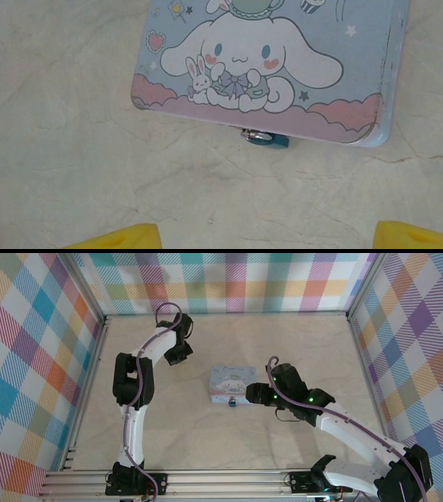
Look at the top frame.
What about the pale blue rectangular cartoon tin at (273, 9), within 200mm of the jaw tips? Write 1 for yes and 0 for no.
1
